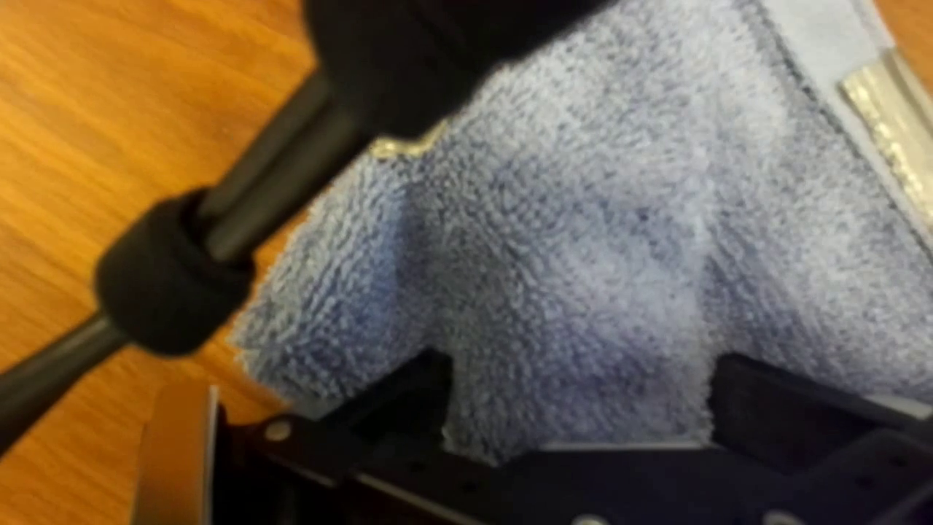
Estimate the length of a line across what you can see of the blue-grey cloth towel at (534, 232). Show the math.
Actual size ≈ 14.9 cm
Edge pixels: (279, 260), (889, 195)
Size in the image = √((889 − 279)² + (260 − 195)²) = 613 px
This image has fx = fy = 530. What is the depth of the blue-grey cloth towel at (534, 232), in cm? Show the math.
Distance from the camera = focal length × actual size / size in the image = 530 × 14.9 / 613 = 12.9 cm
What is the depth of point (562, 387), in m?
0.13
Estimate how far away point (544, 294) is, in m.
0.13
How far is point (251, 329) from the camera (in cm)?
13.1
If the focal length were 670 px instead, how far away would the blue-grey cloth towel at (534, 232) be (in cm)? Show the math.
Distance from the camera = focal length × actual size / size in the image = 670 × 14.9 / 613 = 16.3 cm
